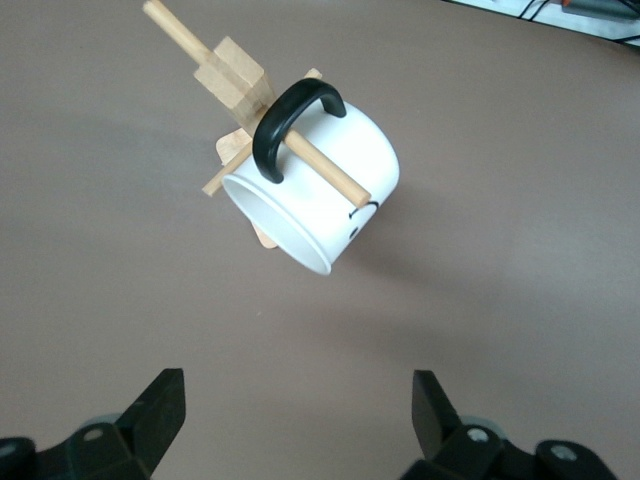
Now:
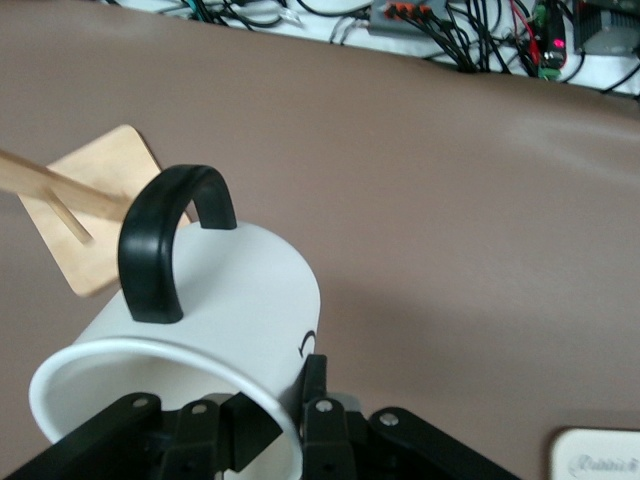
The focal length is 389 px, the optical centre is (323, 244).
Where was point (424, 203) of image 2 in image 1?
[590, 193]
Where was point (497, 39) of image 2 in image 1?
out of view
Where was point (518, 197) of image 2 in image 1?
out of view
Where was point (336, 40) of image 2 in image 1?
[526, 15]
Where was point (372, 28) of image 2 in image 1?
[569, 5]
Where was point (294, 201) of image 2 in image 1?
[465, 178]
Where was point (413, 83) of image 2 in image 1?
[600, 68]
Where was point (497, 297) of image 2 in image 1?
out of view
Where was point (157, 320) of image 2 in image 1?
moved
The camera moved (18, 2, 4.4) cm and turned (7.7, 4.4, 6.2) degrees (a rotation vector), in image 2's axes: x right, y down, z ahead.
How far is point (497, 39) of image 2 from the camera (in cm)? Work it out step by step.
In image 1: out of view, so can't triangulate
Depth by eye ≈ 52.6 cm
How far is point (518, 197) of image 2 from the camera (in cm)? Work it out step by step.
In image 1: out of view, so can't triangulate
Depth by eye ≈ 51.3 cm
